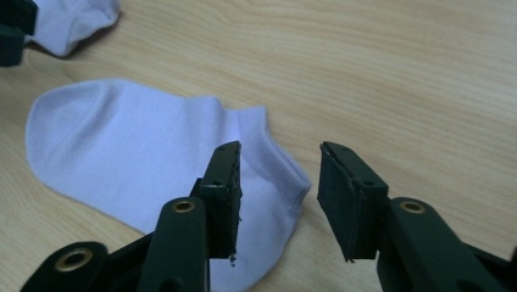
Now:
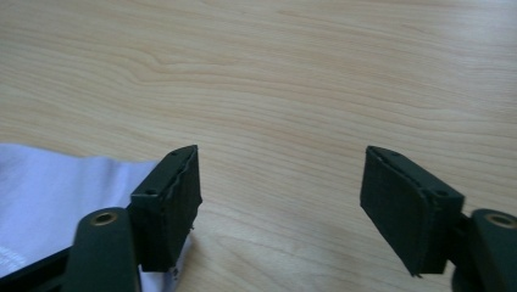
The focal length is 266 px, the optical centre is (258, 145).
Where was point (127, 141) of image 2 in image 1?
[224, 84]
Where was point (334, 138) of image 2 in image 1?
[459, 103]
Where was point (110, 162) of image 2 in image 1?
[212, 103]
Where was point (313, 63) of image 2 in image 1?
[430, 18]
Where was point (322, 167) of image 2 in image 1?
[446, 133]
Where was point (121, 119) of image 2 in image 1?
[215, 61]
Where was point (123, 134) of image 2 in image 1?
[220, 76]
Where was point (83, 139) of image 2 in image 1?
[178, 77]
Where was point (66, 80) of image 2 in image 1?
[151, 15]
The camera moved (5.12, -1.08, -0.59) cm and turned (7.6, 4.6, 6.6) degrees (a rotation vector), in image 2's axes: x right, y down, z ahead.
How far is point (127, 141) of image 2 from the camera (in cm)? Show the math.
Match in image 1: (224, 84)
Lens distortion: small
Without the rotation = (224, 84) rotated by (-7.6, -4.6, -6.6) degrees = (198, 125)
Parallax in x = 198 − 127 = 71 px
Pixels from centre = 198 − 258 = -60 px
Depth = (focal length × move right − pixels from centre × move ahead) / parallax = (266 × 5.12 − (-60) × (-0.59)) / 71 = (1361.92 − 35.4) / 71 = 1326.52 / 71 = 18.7 cm
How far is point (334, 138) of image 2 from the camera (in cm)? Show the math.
Match in image 1: (459, 103)
Lens distortion: small
Without the rotation = (459, 103) rotated by (-7.6, -4.6, -6.6) degrees = (421, 120)
Parallax in x = 421 − 334 = 87 px
Pixels from centre = 421 − 258 = 163 px
Depth = (focal length × move right − pixels from centre × move ahead) / parallax = (266 × 5.12 − 163 × (-0.59)) / 87 = (1361.92 − (-96.17)) / 87 = 1458.09 / 87 = 16.8 cm
